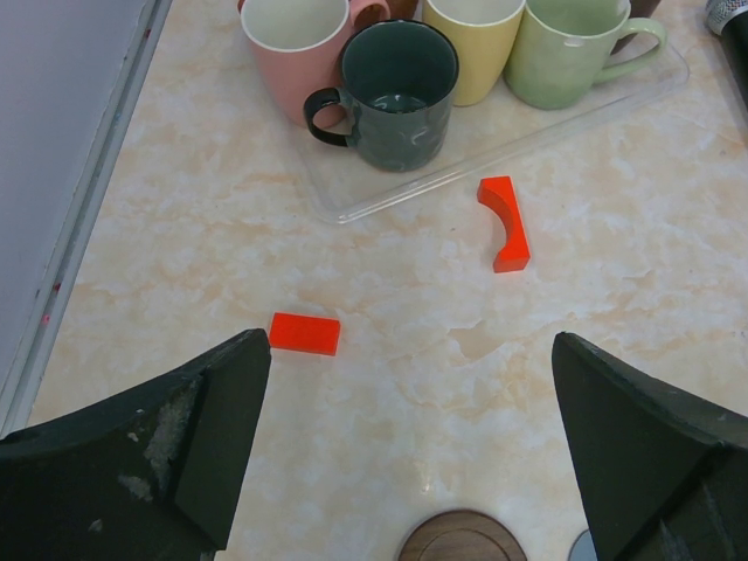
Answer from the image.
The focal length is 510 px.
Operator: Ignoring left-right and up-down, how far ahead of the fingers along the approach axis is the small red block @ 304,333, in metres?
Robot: Roughly 0.132 metres.
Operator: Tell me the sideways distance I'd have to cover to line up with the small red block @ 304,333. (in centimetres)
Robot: Left: 7.7 centimetres.
